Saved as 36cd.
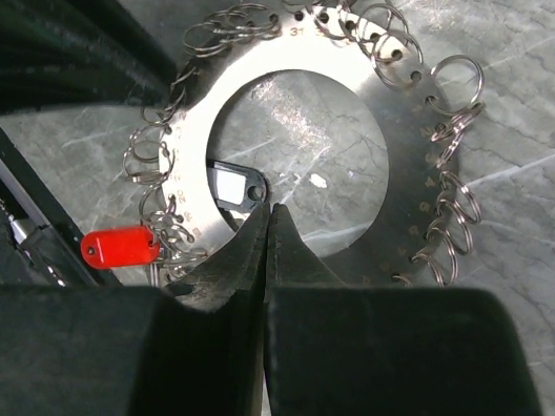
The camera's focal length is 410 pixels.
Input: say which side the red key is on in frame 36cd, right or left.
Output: Left.
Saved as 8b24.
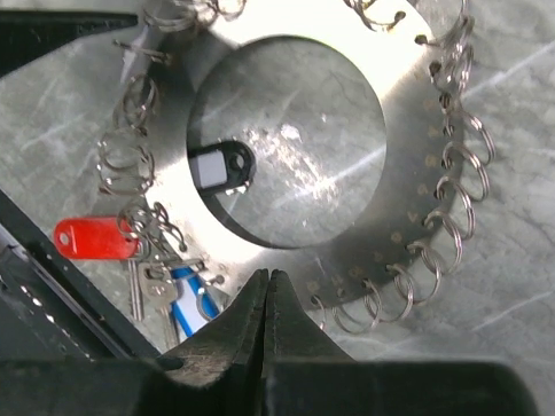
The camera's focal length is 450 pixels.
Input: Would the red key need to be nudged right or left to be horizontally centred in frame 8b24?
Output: Right.
